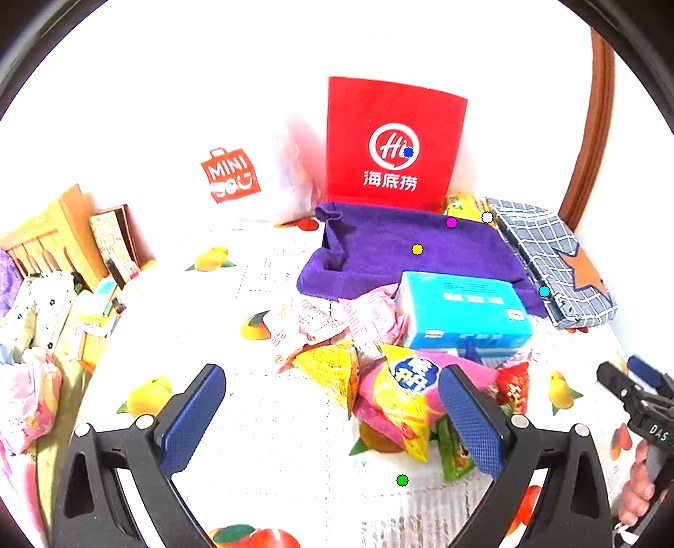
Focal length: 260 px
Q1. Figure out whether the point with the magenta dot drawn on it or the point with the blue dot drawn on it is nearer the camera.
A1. the point with the blue dot drawn on it

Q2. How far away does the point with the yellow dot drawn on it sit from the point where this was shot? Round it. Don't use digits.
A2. forty-two centimetres

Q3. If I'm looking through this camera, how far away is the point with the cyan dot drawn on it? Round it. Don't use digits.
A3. thirty-three centimetres

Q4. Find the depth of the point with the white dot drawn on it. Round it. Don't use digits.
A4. forty-seven centimetres

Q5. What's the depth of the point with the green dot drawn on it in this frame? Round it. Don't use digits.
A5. seventeen centimetres

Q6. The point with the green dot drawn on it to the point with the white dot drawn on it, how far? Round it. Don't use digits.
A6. fifty-two centimetres

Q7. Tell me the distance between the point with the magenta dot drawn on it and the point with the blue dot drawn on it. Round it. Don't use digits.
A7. sixteen centimetres

